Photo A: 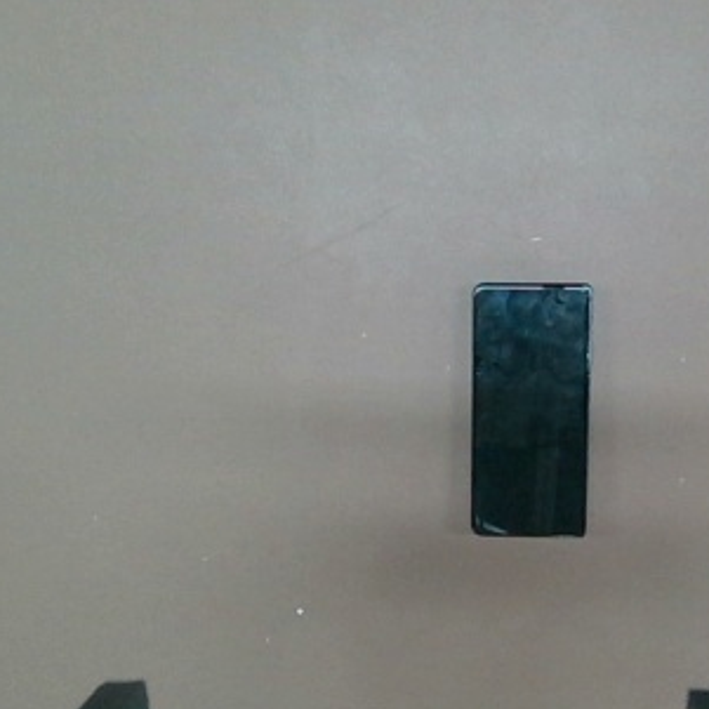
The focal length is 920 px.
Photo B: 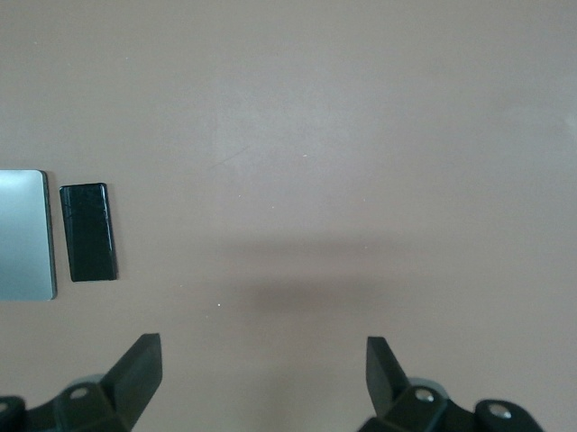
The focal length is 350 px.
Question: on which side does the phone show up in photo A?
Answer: Right

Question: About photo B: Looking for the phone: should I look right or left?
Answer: Left

